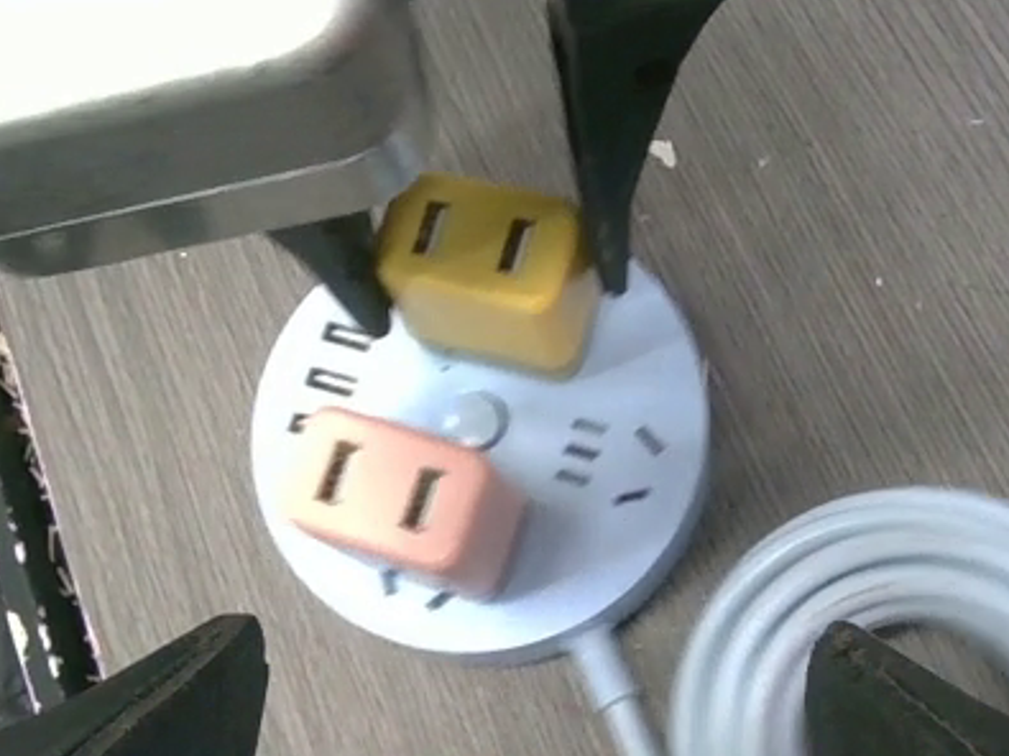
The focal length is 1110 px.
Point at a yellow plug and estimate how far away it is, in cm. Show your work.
Pixel: (484, 269)
Edges: (379, 245), (602, 298)
Span in the image = √((602 - 379)² + (298 - 245)²) = 229 px
True span ≈ 4.7 cm
Distance from the camera = focal length × true span / span in the image = 1110 × 4.7 / 229 = 22.8 cm
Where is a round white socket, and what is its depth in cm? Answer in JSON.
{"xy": [596, 440], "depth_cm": 25.4}
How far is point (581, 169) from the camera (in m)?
0.19
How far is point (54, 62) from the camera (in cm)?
7.2
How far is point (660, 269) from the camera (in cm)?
29.1
